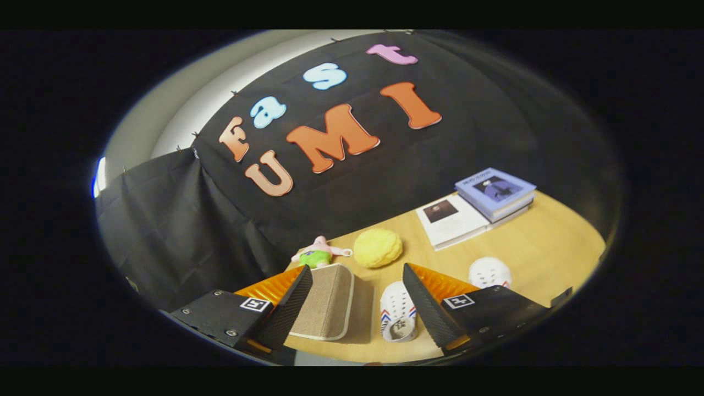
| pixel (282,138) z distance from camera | 76.6 centimetres. |
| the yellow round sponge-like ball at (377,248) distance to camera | 49.9 centimetres. |
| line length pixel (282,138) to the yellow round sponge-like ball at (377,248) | 71.2 centimetres. |
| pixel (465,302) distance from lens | 7.1 centimetres. |
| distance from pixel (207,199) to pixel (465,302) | 135.2 centimetres. |
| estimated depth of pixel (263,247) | 108.0 centimetres. |
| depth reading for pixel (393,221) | 80.7 centimetres. |
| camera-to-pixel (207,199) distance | 89.7 centimetres. |
